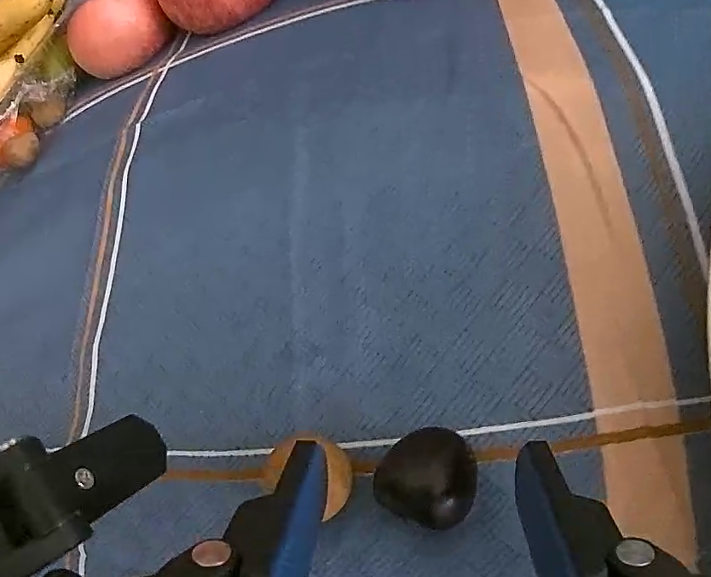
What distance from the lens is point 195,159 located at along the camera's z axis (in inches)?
9.17

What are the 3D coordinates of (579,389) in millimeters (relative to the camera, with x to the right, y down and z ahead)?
(63, 29, 137)

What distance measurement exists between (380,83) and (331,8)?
84 millimetres

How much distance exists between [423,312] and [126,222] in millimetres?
156

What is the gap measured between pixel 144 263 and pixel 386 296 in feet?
0.379

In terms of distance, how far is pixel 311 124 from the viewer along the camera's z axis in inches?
8.43

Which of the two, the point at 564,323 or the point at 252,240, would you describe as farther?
the point at 252,240

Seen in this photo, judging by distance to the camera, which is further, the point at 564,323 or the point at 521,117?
the point at 521,117

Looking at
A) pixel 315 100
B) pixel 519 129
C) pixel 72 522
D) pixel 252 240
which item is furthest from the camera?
pixel 315 100

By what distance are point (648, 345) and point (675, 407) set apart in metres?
0.020

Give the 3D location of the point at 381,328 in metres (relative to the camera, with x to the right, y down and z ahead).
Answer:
(0.008, 0.013, 0.166)

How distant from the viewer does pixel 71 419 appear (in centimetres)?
19.9

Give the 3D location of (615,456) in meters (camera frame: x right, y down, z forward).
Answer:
(0.071, 0.046, 0.126)

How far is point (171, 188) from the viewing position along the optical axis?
231mm

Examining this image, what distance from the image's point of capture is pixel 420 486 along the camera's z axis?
0.124 meters

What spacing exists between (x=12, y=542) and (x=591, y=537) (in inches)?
4.18

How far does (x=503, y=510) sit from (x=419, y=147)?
0.422 ft

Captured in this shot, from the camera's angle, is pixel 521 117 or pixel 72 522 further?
pixel 521 117

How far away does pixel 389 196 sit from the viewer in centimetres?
18.4

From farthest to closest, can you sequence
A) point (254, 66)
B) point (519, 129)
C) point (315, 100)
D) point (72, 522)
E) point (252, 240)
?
point (254, 66) > point (315, 100) > point (252, 240) > point (519, 129) > point (72, 522)

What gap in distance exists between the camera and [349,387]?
16.2cm

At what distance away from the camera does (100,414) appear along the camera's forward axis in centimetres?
19.4

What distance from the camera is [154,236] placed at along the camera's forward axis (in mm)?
222
